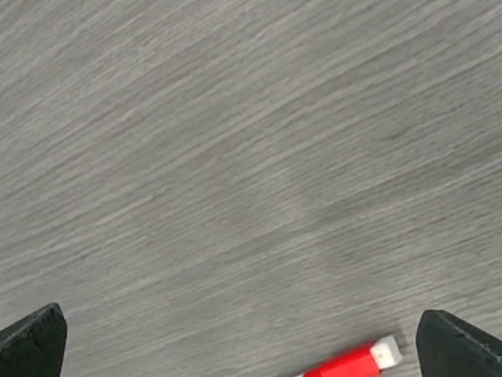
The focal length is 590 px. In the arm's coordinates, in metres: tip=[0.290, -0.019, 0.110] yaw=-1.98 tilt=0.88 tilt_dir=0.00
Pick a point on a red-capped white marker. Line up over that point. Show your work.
Red-capped white marker: at (359, 365)
Going straight down, the gripper lands at: (353, 270)
Offset right in the picture ≈ 0.007 m
Offset up in the picture ≈ -0.035 m
Picture right, in the arm's axes = (cos(yaw), sin(yaw)) = (cos(-1.98), sin(-1.98)) = (-0.398, -0.917)
Picture up, in the arm's axes = (-sin(yaw), cos(yaw)) = (0.917, -0.398)
Move = offset right · picture right + offset up · picture up = 0.007 · (-0.398, -0.917) + (-0.035) · (0.917, -0.398) = (-0.035, 0.008) m
New position = tip + move = (0.290, -0.019) + (-0.035, 0.008) = (0.255, -0.011) m
Distance to move = √((-0.035)² + 0.008²) = 0.036 m
Lined up before the move (within 0.02 m)? 0.036 ≥ 0.02, so no
